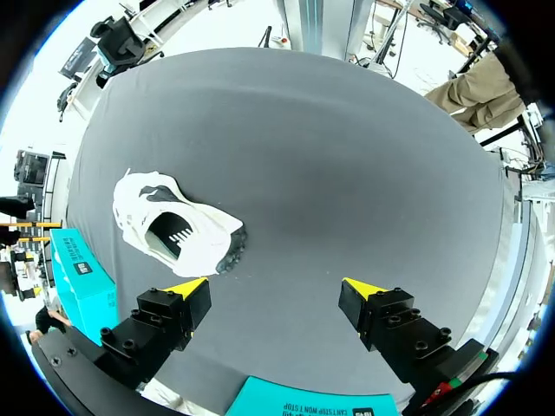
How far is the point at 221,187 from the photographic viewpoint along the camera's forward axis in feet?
0.904

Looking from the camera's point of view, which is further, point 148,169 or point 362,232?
point 148,169

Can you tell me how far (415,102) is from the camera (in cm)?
22.9

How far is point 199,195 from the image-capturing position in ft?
0.923

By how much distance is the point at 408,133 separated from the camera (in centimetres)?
23.3

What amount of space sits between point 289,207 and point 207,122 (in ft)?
0.694

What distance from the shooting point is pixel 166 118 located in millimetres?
303

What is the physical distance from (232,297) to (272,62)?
0.437 metres

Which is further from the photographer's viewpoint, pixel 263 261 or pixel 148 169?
pixel 148 169

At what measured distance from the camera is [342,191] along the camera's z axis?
0.817ft

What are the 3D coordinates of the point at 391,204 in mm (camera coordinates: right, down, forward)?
(174, -12, 237)

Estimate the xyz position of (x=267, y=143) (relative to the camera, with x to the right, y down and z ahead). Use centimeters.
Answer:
(-1.3, -10.6, 26.7)

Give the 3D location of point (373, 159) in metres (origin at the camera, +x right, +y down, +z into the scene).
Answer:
(0.148, -0.081, 0.243)

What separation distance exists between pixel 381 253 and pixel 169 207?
0.297 metres

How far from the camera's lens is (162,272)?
0.952 feet

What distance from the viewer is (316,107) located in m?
0.258

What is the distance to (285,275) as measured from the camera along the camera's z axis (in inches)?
10.11

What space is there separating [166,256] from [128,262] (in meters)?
0.232

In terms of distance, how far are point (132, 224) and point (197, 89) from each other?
292mm

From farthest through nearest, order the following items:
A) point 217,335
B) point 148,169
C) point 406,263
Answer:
1. point 148,169
2. point 217,335
3. point 406,263

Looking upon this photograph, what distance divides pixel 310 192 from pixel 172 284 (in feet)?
0.975

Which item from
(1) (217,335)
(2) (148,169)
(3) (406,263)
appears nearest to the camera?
(3) (406,263)

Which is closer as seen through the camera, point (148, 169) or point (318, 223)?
point (318, 223)
